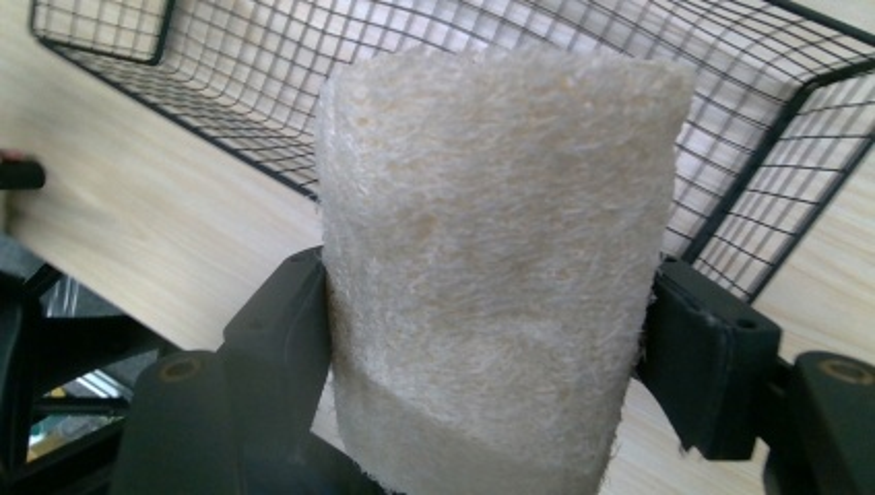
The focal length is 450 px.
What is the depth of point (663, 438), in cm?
26.1
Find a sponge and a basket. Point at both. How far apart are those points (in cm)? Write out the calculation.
Sponge: at (496, 256), depth: about 6.6 cm
Basket: at (743, 155), depth: about 22.4 cm
Difference in the image plane: about 15.3 cm
Depth difference = 22.4 - 6.6 = 15.8 cm
Total distance = sqrt(difference in the image plane^2 + depth difference^2) = sqrt(15.3^2 + 15.8^2) = 22.0 cm
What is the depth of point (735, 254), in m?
0.234
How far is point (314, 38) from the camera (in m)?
0.278
